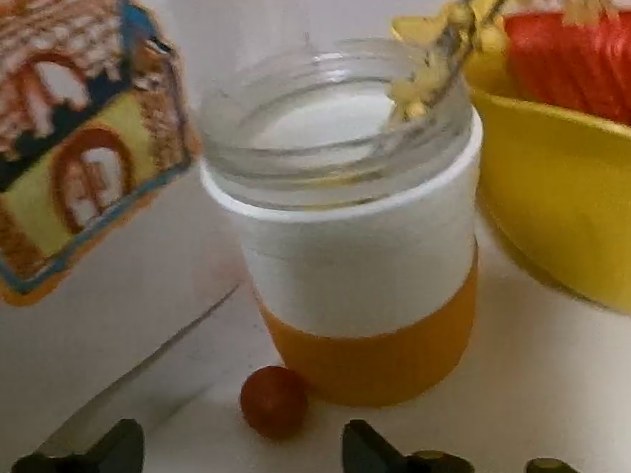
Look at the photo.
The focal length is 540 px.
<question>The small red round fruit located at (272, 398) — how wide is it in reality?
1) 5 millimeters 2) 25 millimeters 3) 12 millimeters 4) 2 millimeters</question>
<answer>2)</answer>
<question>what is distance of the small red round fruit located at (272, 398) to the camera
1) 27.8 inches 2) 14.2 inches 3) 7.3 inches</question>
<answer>3)</answer>
